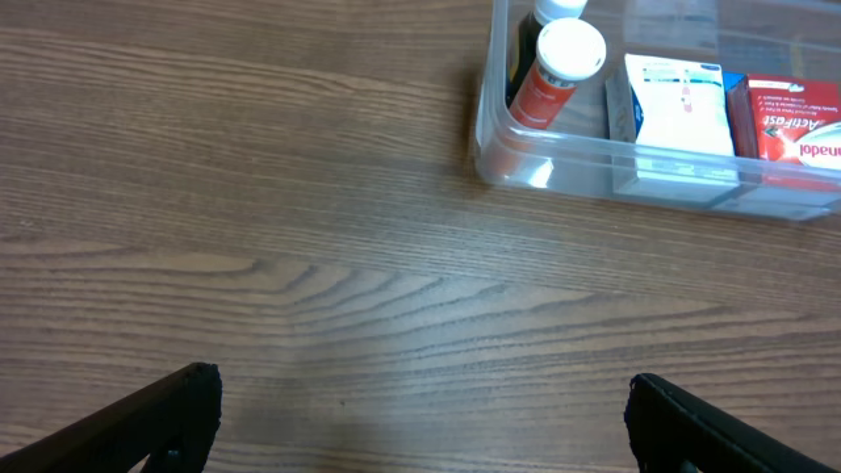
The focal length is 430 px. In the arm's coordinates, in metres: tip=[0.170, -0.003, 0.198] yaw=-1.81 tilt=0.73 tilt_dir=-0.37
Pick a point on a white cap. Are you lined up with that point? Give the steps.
White cap: pixel (570, 41)
Spot straight below the gripper: (385, 365)
Gap right in the picture ≈ 0.080 m
Gap up in the picture ≈ 0.155 m
Picture right, in the arm's axes = (cos(yaw), sin(yaw)) = (cos(-1.81), sin(-1.81)) = (-0.237, -0.972)
Picture up, in the arm's axes = (-sin(yaw), cos(yaw)) = (0.972, -0.237)
Move = gap right × picture right + gap up × picture up = 0.080 × (-0.237, -0.972) + 0.155 × (0.972, -0.237) = (0.132, -0.114) m
New position = tip + move = (0.170, -0.003) + (0.132, -0.114) = (0.302, -0.117) m
Distance to move = √(0.132² + (-0.114)²) = 0.174 m
Lined up (within 0.02 m)? 0.174 ≥ 0.02, so no
